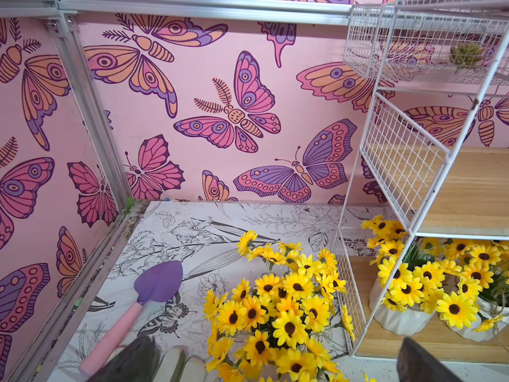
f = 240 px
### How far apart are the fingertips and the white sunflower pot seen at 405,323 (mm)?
365mm

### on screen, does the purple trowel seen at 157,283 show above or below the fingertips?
above

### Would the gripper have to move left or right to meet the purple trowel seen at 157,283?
left

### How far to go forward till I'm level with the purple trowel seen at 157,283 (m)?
0.285m

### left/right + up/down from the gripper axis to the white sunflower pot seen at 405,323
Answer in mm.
right: 200mm, down: 228mm

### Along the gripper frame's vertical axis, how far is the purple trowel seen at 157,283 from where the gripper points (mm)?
down: 227mm

